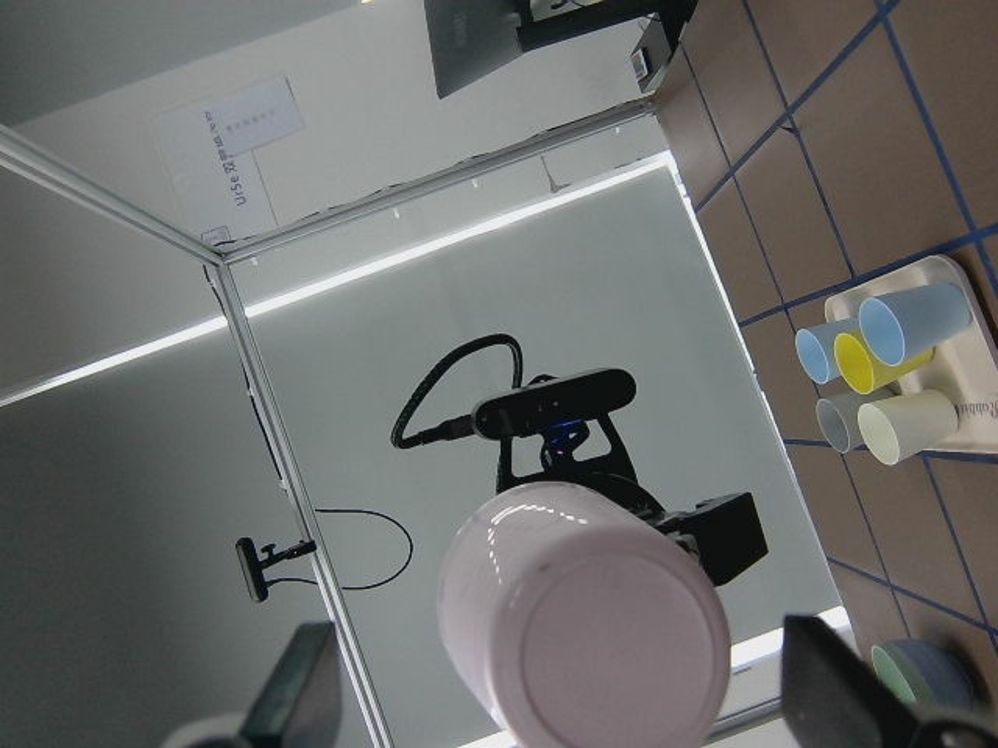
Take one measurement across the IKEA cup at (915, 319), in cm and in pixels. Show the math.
True size ~ 6.7 cm
Edges: (902, 290), (929, 349)
Size in the image = sqrt((929 - 902)**2 + (349 - 290)**2) = 65 px
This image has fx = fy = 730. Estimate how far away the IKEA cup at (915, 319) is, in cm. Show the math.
Distance = focal length * true size / size in the image = 730 * 6.7 / 65 = 75.2 cm
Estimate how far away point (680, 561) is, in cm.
20.0
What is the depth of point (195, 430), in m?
2.399
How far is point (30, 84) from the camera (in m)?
2.579
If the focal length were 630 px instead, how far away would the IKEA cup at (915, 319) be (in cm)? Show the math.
Distance = focal length * true size / size in the image = 630 * 6.7 / 65 = 64.9 cm
